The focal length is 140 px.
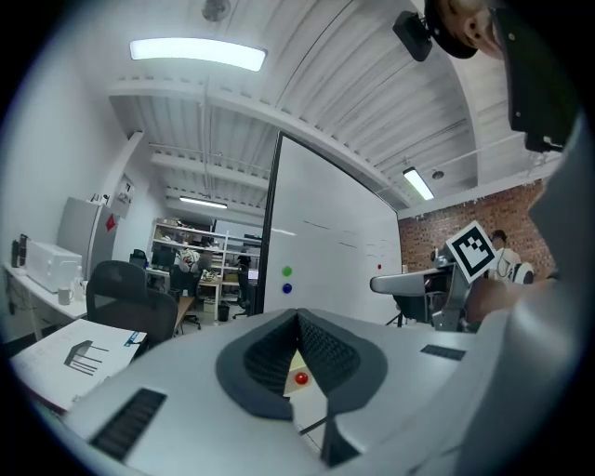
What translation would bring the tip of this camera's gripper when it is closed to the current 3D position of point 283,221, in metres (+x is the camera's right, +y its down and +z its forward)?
(-0.053, -0.102, 0.336)

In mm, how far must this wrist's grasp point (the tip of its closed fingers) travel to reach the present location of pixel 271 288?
303

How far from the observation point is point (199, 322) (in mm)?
2007

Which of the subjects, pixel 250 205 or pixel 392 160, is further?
pixel 250 205

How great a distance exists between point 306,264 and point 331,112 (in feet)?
6.510

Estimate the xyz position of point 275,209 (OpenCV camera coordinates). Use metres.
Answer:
(-0.068, -0.087, 0.437)

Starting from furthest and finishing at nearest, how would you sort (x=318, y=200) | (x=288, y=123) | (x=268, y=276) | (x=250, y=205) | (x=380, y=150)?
(x=250, y=205), (x=380, y=150), (x=288, y=123), (x=318, y=200), (x=268, y=276)

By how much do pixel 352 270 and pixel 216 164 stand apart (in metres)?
3.098

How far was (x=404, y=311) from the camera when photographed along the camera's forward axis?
19.3 cm

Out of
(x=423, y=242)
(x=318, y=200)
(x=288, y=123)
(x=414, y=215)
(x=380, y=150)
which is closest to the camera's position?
(x=318, y=200)

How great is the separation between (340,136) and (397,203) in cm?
285.3

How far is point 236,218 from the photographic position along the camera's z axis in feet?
14.663

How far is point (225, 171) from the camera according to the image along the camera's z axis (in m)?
2.554

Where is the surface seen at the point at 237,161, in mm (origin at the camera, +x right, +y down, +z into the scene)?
(-1124, -1431, 2346)

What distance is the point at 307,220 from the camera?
0.505 meters

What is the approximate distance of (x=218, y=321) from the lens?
2.258 m

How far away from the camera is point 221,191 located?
351.8 cm

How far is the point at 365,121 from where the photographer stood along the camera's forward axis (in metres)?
1.467

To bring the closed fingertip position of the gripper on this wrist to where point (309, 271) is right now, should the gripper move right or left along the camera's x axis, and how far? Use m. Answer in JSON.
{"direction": "right", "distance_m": 0.033}

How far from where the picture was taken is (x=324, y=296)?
1.618 feet

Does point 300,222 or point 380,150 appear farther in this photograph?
point 380,150

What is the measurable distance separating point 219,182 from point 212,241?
2155 mm

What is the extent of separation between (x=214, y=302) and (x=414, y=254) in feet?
16.092

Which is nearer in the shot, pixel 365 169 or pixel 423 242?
pixel 365 169

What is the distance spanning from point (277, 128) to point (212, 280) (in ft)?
10.205

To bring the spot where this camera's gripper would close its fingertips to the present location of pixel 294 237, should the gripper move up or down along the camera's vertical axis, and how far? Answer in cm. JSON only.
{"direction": "up", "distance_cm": 5.1}

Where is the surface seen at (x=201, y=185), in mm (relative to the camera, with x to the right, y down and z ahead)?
(-2542, -1369, 3182)
